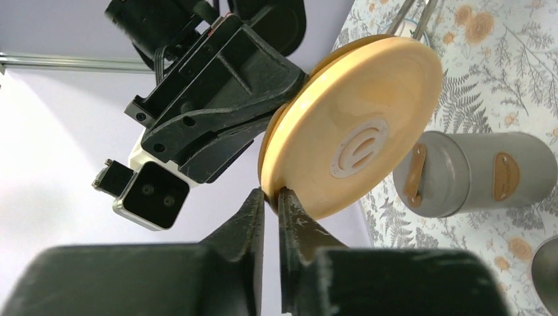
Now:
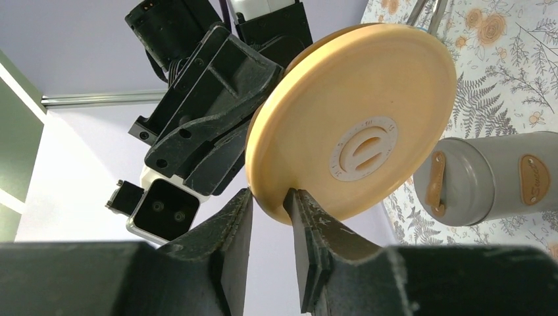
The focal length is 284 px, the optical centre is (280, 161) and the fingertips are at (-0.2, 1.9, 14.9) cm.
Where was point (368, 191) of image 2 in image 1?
[356, 186]
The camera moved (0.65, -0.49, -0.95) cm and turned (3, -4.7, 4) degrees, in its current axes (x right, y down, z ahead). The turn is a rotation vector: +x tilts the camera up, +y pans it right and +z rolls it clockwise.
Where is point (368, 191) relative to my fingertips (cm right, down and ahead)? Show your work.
In image 1: (356, 186)
Lens distortion: small
Without the rotation = (356, 186) rotated by (-3, 4.7, -4) degrees = (384, 196)
Shift in x = 384 - 368 = 16 px
Pixels from centre = 384 - 280 = 104 px
Depth = (focal length * move right - pixels from centre * move ahead) / shift = (284 * 0.65 - 104 * (-0.95)) / 16 = (184.6 - (-98.8)) / 16 = 283.4 / 16 = 17.7 cm
Right of the camera = (x - centre x) * depth / focal length = (368 - 280) * 17.7 / 284 = 5.5 cm
Down from the camera = (y - centre y) * depth / focal length = (191 - 161) * 17.7 / 284 = 1.9 cm
Offset = (right, down, depth) - fingertips = (5.5, 1.9, 17.7) - (-0.2, 1.9, 14.9) = (5.7, 0.0, 2.8) cm
Would closing now pinch that exact spot? no
